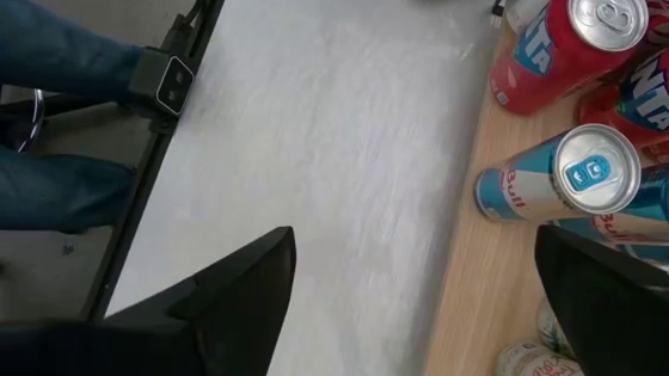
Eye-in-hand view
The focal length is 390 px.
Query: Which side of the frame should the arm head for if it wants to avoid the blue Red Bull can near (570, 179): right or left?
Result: Left.
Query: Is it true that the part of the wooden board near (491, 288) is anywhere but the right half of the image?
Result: No.
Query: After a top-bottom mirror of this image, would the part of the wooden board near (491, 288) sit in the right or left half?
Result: Right.
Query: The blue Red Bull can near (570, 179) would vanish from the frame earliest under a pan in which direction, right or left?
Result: Left.
